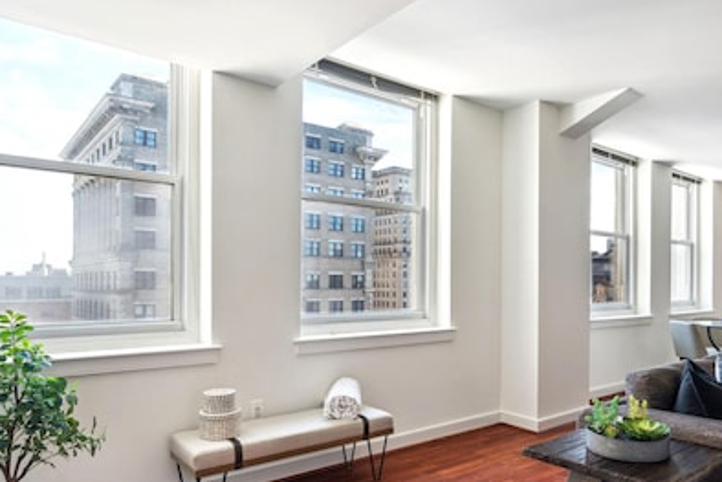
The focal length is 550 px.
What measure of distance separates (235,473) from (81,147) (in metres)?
1.94

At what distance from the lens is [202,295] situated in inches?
128

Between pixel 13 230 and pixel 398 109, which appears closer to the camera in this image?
pixel 13 230

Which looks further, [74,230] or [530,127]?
[530,127]

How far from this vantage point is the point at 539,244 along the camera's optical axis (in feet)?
14.0

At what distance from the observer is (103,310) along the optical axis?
3.05 metres

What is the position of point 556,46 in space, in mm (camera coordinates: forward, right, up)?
(3300, 1177, 1152)

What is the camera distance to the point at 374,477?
3.30m

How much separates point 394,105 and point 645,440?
122 inches

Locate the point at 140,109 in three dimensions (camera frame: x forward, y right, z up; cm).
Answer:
(325, -119, 71)

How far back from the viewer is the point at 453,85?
405cm

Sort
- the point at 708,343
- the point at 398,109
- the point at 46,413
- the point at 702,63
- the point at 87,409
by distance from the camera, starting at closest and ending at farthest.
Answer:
the point at 46,413
the point at 87,409
the point at 702,63
the point at 398,109
the point at 708,343

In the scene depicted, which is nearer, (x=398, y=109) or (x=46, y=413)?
(x=46, y=413)

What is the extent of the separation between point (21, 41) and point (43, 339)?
1449 mm

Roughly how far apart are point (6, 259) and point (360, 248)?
79.7 inches

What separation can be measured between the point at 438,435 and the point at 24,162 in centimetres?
309

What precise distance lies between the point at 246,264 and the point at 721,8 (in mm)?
2884

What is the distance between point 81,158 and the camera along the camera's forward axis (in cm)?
306

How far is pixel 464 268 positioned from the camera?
4.30 metres

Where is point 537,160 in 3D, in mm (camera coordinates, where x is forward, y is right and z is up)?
(4326, 1416, 632)

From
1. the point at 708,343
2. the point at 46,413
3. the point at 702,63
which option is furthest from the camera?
the point at 708,343

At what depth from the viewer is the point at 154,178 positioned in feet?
10.6

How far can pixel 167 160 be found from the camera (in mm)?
3310
